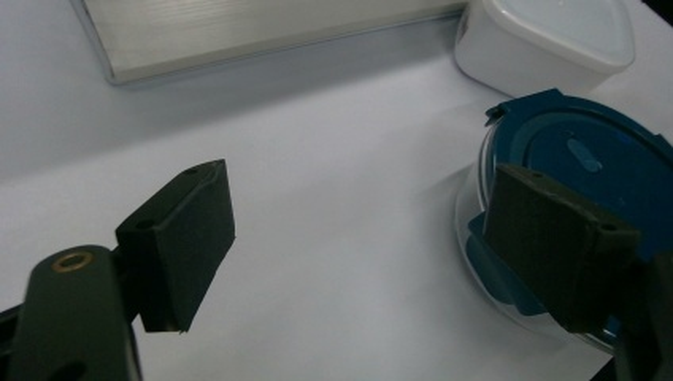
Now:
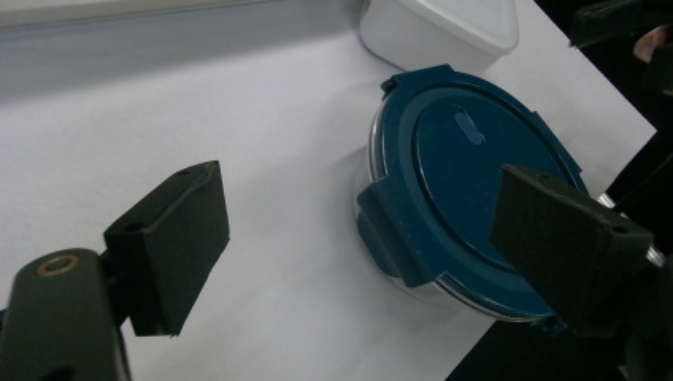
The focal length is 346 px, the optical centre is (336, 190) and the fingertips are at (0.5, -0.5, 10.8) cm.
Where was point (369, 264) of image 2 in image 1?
[471, 287]
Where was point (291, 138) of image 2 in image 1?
[392, 162]
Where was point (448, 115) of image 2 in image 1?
[560, 141]
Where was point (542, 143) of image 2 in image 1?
[669, 170]
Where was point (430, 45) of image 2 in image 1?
[532, 67]
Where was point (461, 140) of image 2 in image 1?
[575, 167]
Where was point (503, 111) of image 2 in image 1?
[622, 136]
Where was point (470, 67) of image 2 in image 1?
[576, 87]
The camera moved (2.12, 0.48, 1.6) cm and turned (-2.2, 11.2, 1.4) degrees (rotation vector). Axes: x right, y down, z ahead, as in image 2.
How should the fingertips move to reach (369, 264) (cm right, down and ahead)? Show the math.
Match in image 1: (471, 287)
Lens distortion: small
Without the rotation = (471, 287) rotated by (2.2, -11.2, -1.4) degrees = (399, 266)
Shift in x = 399 - 369 = 30 px
Pixels from centre = 399 - 336 = 63 px
Depth = (focal length × move right - pixels from centre × move ahead) / shift = (346 × 2.12 - 63 × 1.6) / 30 = (733.52 - 100.8) / 30 = 632.72 / 30 = 21.1 cm
Right of the camera = (x - centre x) × depth / focal length = (369 - 336) × 21.1 / 346 = 2.0 cm
Down from the camera = (y - centre y) × depth / focal length = (264 - 190) × 21.1 / 346 = 4.5 cm
From the fingertips = (right, down, depth) - fingertips = (2.0, 4.5, 21.1) - (0.5, -0.5, 10.8) = (1.5, 5.0, 10.3) cm
Between the fingers? no
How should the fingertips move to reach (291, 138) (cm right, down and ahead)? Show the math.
Match in image 1: (392, 162)
Lens distortion: small
Without the rotation = (392, 162) rotated by (2.2, -11.2, -1.4) degrees = (323, 148)
Shift in x = 323 - 291 = 32 px
Pixels from centre = 323 - 336 = -13 px
Depth = (focal length × move right - pixels from centre × move ahead) / shift = (346 × 2.12 - (-13) × 1.6) / 32 = (733.52 - (-20.8)) / 32 = 754.32 / 32 = 23.6 cm
Right of the camera = (x - centre x) × depth / focal length = (291 - 336) × 23.6 / 346 = -3.1 cm
Down from the camera = (y - centre y) × depth / focal length = (138 - 190) × 23.6 / 346 = -3.5 cm
From the fingertips = (right, down, depth) - fingertips = (-3.1, -3.5, 23.6) - (0.5, -0.5, 10.8) = (-3.6, -3.0, 12.8) cm
Between the fingers? no
